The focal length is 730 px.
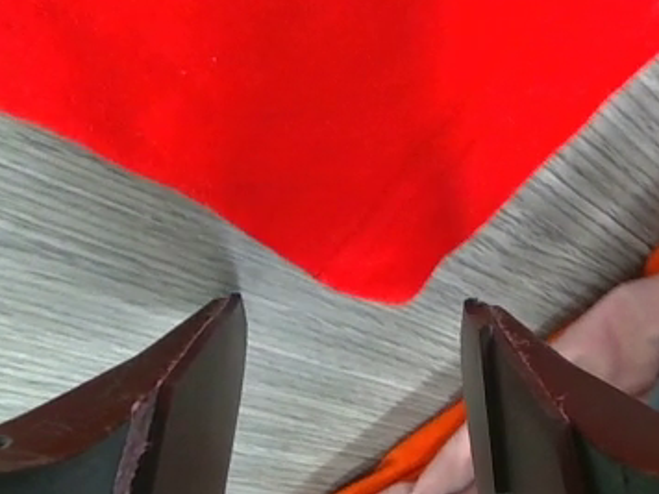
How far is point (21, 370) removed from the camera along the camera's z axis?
15.5 centimetres

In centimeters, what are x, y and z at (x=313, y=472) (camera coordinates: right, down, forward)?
(-0.4, 6.6, 21.6)

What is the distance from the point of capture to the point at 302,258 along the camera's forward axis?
14.8 centimetres

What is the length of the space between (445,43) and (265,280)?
0.204 feet

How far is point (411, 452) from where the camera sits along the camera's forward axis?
0.212 meters

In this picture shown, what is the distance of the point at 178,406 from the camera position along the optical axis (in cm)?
9.6

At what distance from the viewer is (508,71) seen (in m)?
0.132

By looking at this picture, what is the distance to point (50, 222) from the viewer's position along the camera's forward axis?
131 millimetres

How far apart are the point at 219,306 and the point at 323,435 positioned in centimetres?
8.0

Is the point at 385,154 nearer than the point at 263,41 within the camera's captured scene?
No

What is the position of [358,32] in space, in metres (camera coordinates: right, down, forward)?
(0.005, -0.035, 0.118)

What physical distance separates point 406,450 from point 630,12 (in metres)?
0.137

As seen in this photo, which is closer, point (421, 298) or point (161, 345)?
point (161, 345)

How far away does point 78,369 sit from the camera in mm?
159

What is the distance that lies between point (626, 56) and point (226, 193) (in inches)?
3.19

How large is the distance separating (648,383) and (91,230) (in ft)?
0.446

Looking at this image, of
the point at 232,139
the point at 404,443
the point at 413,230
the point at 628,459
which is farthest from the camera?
the point at 404,443

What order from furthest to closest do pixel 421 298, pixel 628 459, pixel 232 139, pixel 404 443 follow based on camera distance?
1. pixel 404 443
2. pixel 421 298
3. pixel 232 139
4. pixel 628 459

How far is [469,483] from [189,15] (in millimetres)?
148

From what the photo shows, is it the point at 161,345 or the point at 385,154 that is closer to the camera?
the point at 161,345

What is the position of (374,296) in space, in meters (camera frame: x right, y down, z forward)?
(0.010, 0.011, 0.159)

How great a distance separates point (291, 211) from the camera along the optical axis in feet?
0.456

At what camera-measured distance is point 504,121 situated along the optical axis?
0.459 ft
